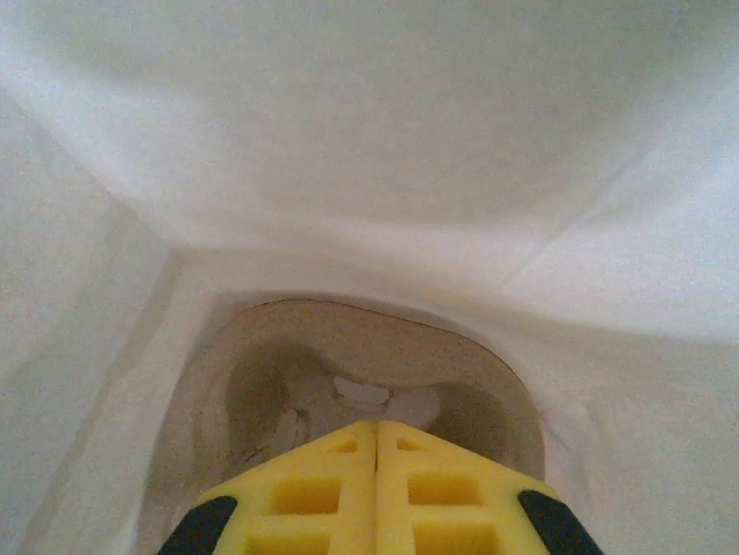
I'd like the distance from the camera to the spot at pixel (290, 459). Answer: roughly 74mm
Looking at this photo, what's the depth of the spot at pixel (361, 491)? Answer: roughly 65mm
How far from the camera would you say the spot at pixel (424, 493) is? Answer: roughly 72mm
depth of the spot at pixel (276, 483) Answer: roughly 68mm
